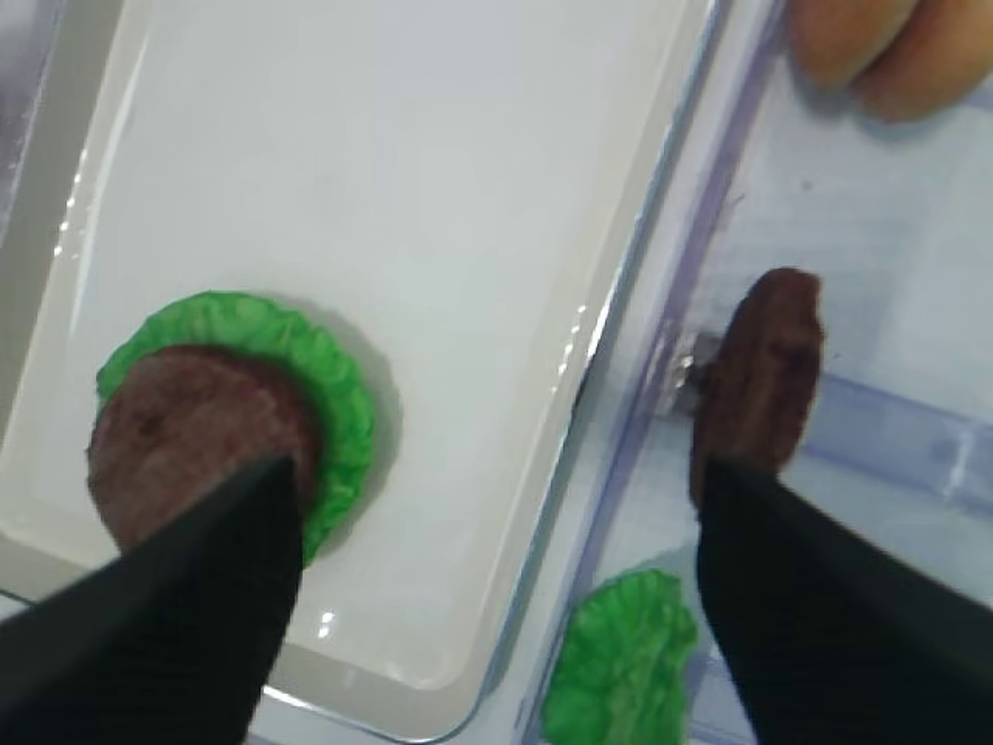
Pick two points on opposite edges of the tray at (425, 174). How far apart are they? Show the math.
Physical size ≈ 24.7 cm
Edge pixels: (46, 202), (581, 380)
Size in the image = sqrt((581 - 46)^2 + (380 - 202)^2) = 564 px
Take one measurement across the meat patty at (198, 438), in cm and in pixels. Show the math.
Physical size ≈ 8.9 cm
Edge pixels: (88, 459), (314, 417)
Size in the image = sqrt((314 - 88)^2 + (459 - 417)^2) = 230 px
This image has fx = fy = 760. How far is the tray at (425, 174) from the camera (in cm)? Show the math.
Distance = focal length * physical size / size in the image = 760 * 24.7 / 564 = 33.3 cm
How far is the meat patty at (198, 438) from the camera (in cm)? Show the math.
Distance = focal length * physical size / size in the image = 760 * 8.9 / 230 = 29.4 cm
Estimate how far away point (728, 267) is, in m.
0.311
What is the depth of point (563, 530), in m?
0.326
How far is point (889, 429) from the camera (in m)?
0.308
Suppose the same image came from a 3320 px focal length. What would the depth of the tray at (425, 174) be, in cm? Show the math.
Distance = focal length * physical size / size in the image = 3320 * 24.7 / 564 = 145.4 cm
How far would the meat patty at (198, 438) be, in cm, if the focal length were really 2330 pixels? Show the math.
Distance = focal length * physical size / size in the image = 2330 * 8.9 / 230 = 90.2 cm
